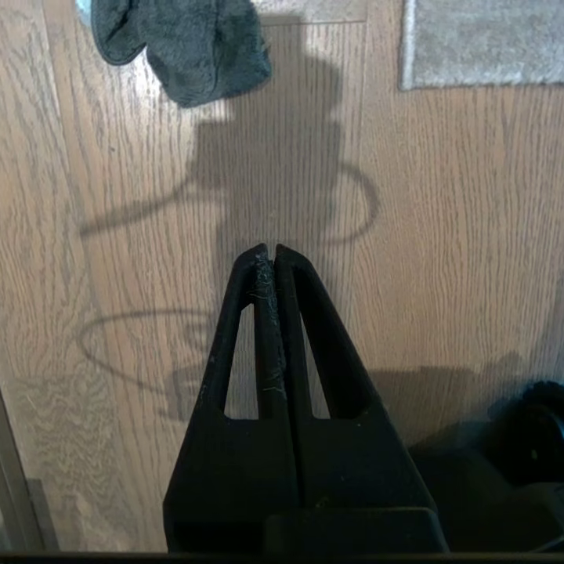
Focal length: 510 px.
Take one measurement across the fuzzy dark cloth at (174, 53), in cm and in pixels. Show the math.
True span ~ 12.8 cm
Edges: (101, 53), (267, 53)
Span in the image = 267 - 101 = 166 px
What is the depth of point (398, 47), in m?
0.406
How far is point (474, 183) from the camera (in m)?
0.453
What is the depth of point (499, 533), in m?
0.364
